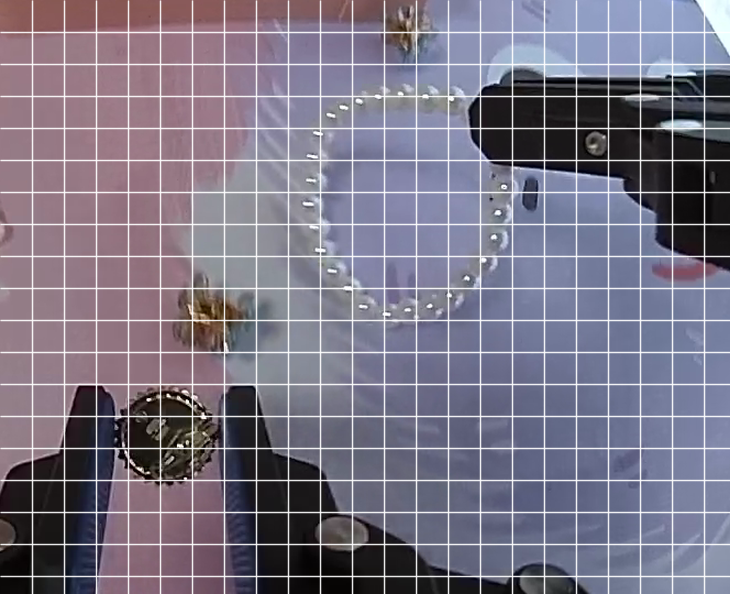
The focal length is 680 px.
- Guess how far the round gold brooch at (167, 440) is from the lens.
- I'd say 122 millimetres.
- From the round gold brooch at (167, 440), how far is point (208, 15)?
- Approximately 171 millimetres.
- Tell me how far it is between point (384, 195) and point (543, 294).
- Best guess: 69 millimetres.
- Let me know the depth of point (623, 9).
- Approximately 333 millimetres.
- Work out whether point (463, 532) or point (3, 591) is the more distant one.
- Point (463, 532) is the farther one.
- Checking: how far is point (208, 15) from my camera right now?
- Maybe 229 millimetres.
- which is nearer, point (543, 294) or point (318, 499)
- The nearer one is point (318, 499).
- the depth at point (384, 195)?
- The camera is 231 millimetres from point (384, 195).
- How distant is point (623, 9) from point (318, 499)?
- That's roughly 337 millimetres.
